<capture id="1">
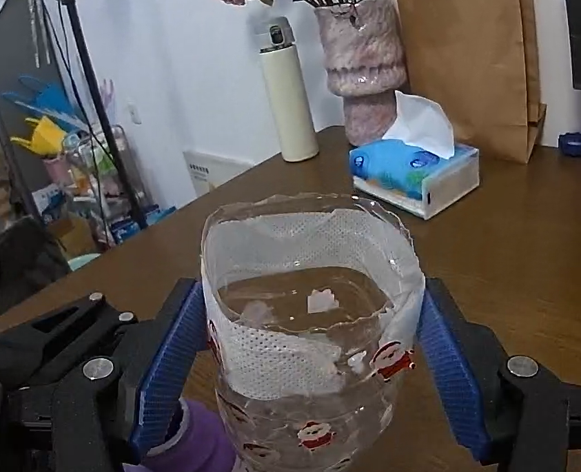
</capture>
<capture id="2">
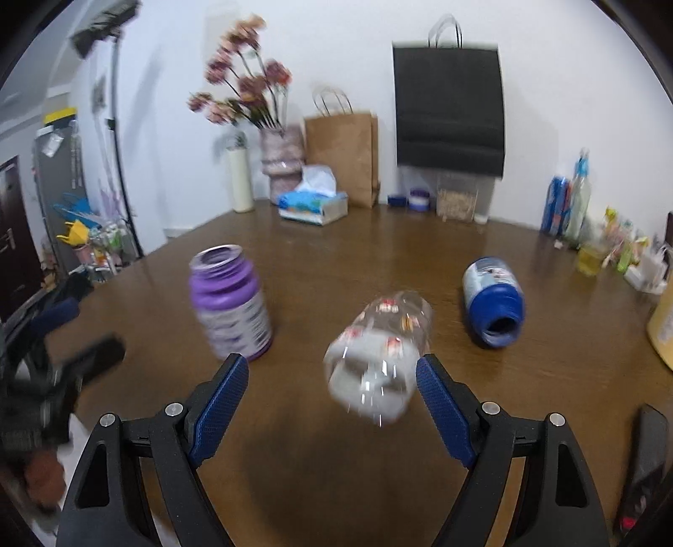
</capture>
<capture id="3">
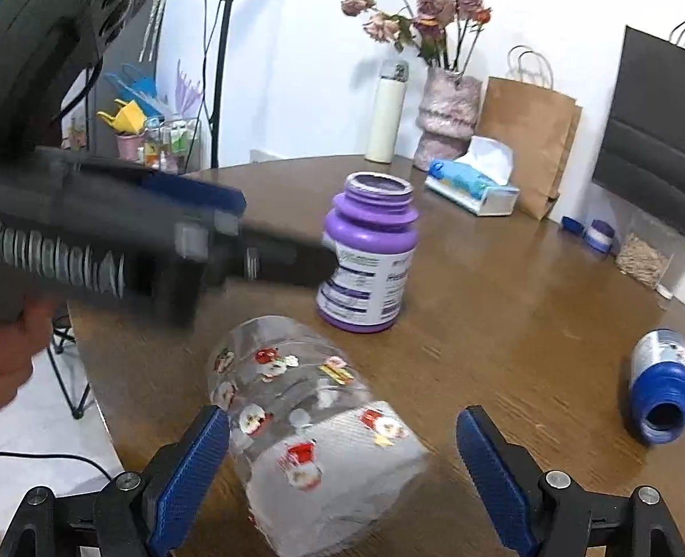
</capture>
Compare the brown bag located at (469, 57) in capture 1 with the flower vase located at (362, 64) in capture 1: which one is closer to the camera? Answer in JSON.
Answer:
{"estimate": "brown bag"}
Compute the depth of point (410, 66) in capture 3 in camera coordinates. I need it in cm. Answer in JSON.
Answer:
{"estimate_cm": 79.5}
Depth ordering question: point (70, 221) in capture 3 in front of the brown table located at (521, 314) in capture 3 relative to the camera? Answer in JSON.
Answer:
{"estimate": true}
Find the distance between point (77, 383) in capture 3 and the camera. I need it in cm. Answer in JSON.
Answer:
{"estimate_cm": 91.7}
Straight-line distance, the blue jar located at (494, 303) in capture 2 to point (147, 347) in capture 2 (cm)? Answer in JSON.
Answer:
{"estimate_cm": 37.4}
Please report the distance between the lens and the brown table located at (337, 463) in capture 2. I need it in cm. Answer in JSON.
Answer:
{"estimate_cm": 14.6}
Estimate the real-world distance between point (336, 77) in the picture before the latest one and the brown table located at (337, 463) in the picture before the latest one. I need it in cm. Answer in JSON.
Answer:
{"estimate_cm": 82.8}
